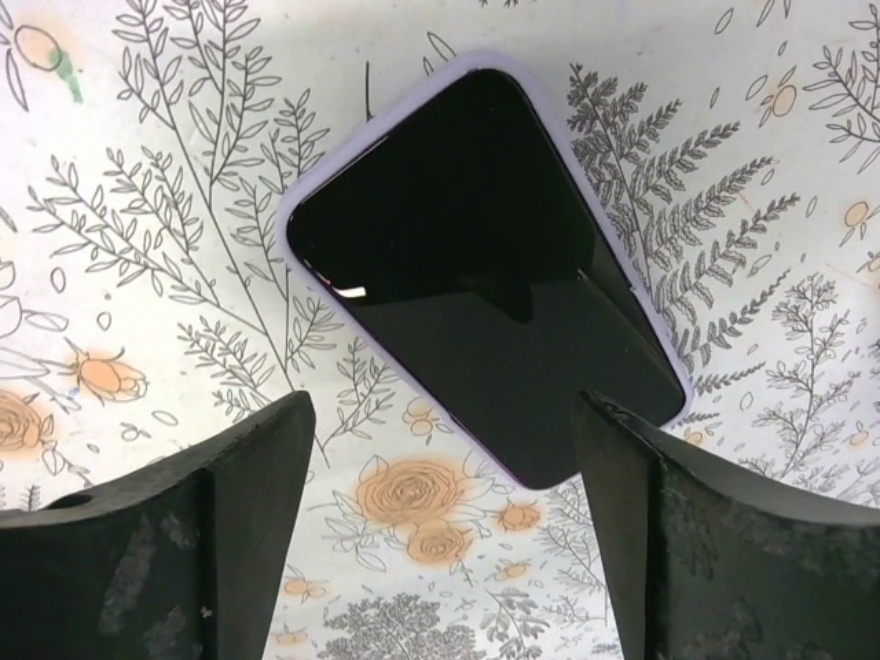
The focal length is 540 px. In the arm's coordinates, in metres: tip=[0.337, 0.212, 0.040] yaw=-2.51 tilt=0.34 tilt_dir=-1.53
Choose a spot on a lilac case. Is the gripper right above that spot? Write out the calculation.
Lilac case: at (475, 61)
Spot straight below the gripper: (425, 360)
Error right in the image ≈ 0.016 m
Error up in the image ≈ 0.083 m
Image right, in the arm's axes = (cos(yaw), sin(yaw)) = (cos(-2.51), sin(-2.51)) = (-0.807, -0.590)
Image up, in the arm's axes = (-sin(yaw), cos(yaw)) = (0.590, -0.807)
Move = error right × image right + error up × image up = 0.016 × (-0.807, -0.590) + 0.083 × (0.590, -0.807) = (0.036, -0.076) m
New position = tip + move = (0.337, 0.212) + (0.036, -0.076) = (0.373, 0.136) m
Length of the move = √(0.036² + (-0.076)²) = 0.084 m
Lined up (within 0.02 m)? 0.084 ≥ 0.02, so no
